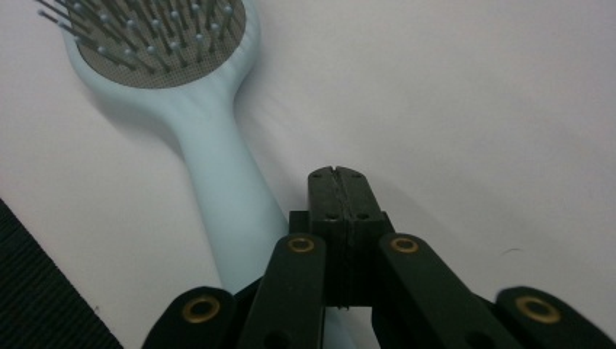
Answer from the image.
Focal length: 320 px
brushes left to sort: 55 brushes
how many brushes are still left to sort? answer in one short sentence there are 55 brushes left to sort.
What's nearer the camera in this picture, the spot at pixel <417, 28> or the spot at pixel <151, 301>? spot at pixel <151, 301>
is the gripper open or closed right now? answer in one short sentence the gripper is closed.
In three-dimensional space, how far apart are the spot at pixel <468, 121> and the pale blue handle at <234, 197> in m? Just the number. 0.129
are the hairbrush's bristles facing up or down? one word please up
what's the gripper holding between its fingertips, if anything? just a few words nothing at all
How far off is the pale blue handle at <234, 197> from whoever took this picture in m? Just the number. 0.126
